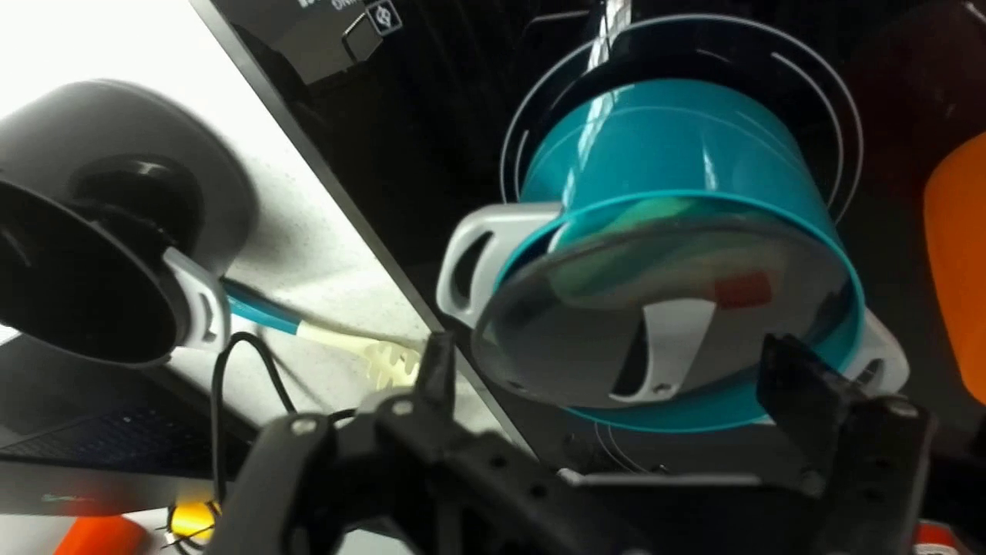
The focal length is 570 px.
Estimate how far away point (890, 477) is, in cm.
8.7
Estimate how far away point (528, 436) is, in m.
0.413
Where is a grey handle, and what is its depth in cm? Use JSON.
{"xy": [508, 222], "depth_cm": 16.1}
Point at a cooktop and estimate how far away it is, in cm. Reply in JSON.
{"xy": [391, 79], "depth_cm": 22.7}
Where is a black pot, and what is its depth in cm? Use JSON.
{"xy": [128, 201], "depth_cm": 22.2}
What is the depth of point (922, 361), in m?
0.290
